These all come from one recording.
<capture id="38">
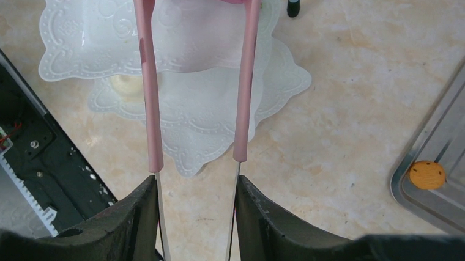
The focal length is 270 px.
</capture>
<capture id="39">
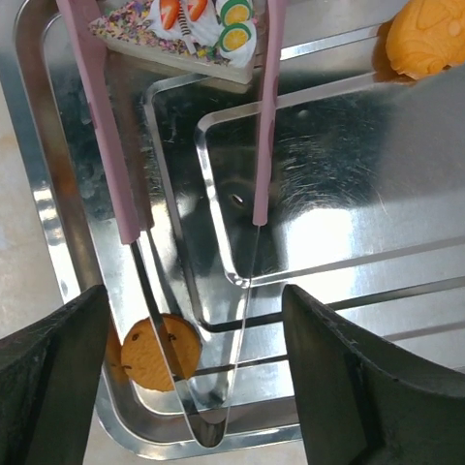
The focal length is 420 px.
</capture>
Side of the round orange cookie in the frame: left.
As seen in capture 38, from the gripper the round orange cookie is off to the right.
